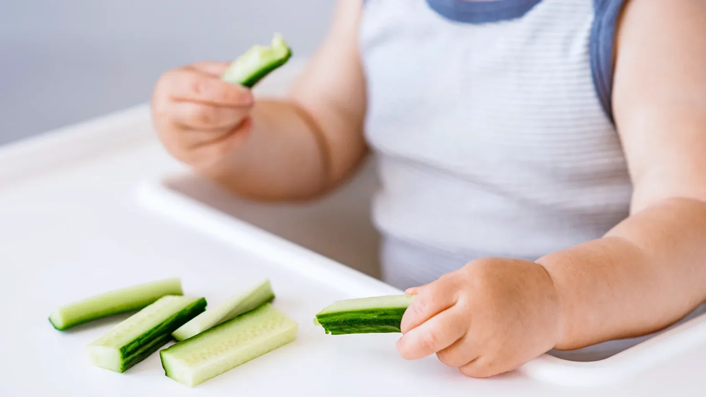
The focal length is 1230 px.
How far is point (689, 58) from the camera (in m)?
0.59
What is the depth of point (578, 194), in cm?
68.2
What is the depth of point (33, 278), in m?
0.58
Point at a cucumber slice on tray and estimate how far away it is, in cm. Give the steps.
Position in the image: (227, 345)
Edges: (165, 371), (292, 320)
Size in pixels = sqrt((292 - 165)**2 + (371 - 320)**2) = 137 px
Real size ~ 5.7 cm
Depth = focal length * real size / size in pixels = 1230 * 5.7 / 137 = 51.2 cm
